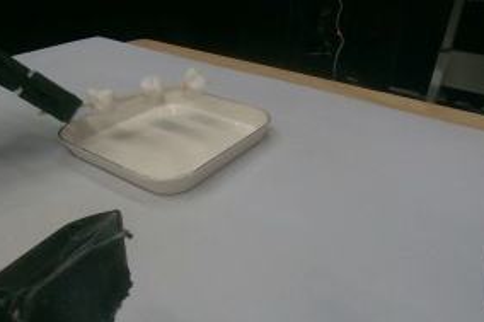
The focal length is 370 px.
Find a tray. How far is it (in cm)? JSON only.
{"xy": [190, 174], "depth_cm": 27.1}
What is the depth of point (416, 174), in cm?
30.9
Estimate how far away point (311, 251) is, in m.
0.235
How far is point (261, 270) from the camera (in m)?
0.222
